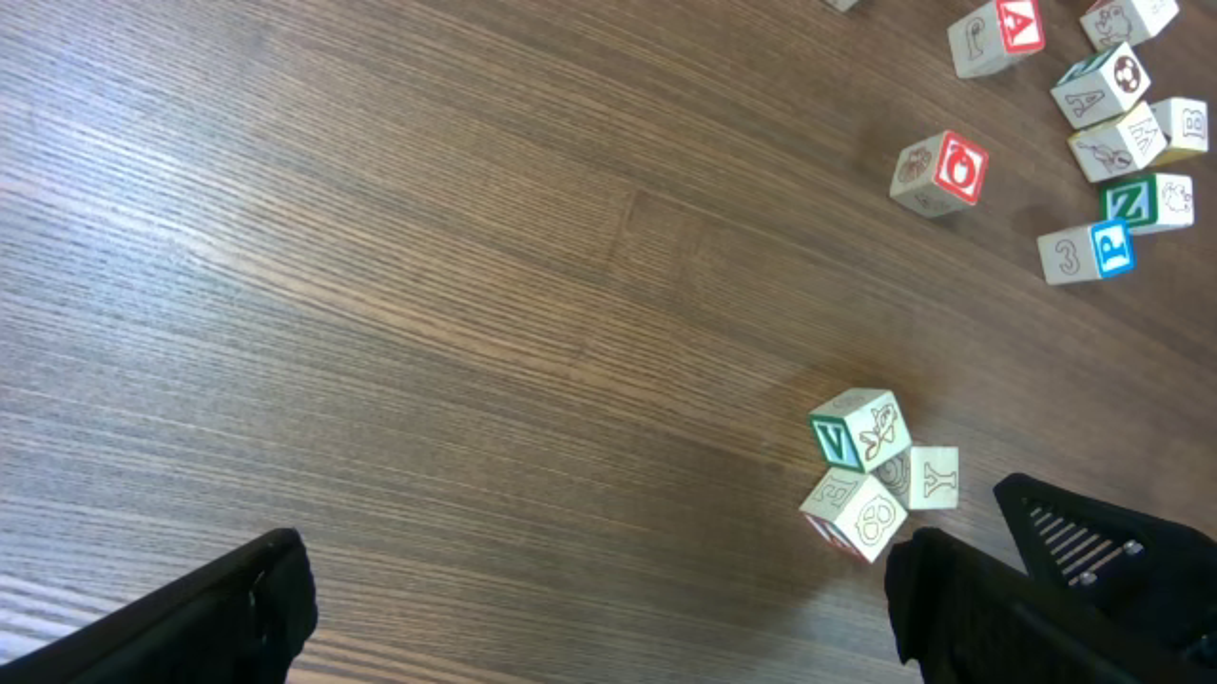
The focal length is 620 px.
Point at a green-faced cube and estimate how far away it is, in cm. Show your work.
Pixel: (860, 428)
Opposite edges: (822, 449), (899, 411)
Span in the image = sqrt((899 - 822)^2 + (449 - 411)^2) = 86 px
True span: about 4.0 cm
Depth = focal length * true span / span in the image = 620 * 4.0 / 86 = 28.8 cm
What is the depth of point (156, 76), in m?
0.229
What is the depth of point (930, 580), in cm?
8.8
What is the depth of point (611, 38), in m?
0.285
